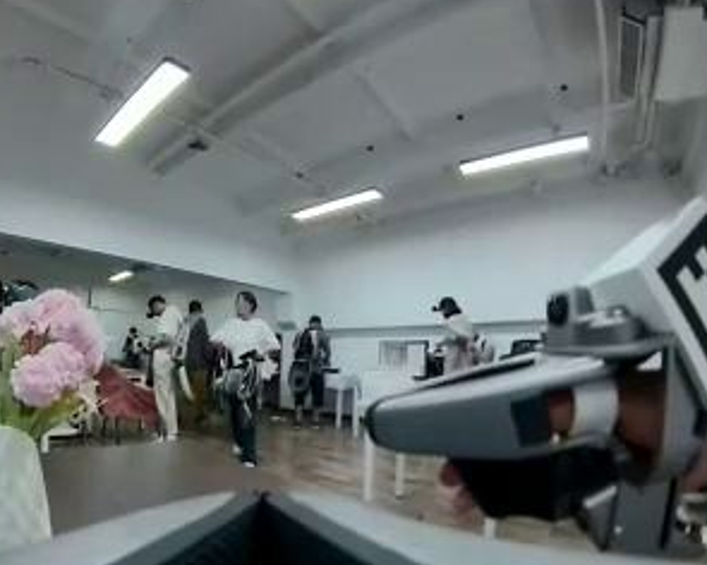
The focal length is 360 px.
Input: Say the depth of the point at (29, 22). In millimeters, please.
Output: 1939 mm.
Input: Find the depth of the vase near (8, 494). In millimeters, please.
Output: 174 mm.
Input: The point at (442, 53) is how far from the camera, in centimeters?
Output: 305.2 cm.
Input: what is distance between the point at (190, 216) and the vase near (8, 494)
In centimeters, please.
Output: 492.7 cm.
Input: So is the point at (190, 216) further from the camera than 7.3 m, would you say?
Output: No.
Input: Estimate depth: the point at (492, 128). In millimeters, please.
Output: 3849 mm.
